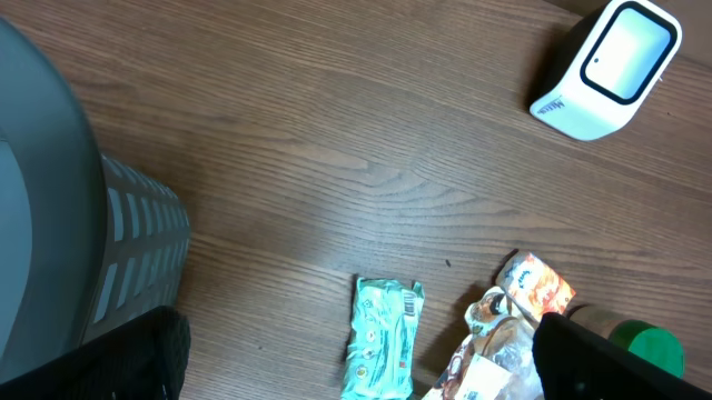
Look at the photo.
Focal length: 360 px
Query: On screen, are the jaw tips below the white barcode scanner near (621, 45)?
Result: yes
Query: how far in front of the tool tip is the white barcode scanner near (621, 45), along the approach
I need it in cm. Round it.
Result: 32 cm
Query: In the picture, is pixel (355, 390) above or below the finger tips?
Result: below
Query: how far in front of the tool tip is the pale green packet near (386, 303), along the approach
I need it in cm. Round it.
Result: 21 cm
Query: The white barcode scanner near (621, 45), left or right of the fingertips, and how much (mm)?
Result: 264 mm right
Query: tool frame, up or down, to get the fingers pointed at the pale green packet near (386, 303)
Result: down
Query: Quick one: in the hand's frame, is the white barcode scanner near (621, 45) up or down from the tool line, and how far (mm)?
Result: 55 mm up
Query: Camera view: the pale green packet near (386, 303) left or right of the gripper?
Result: right
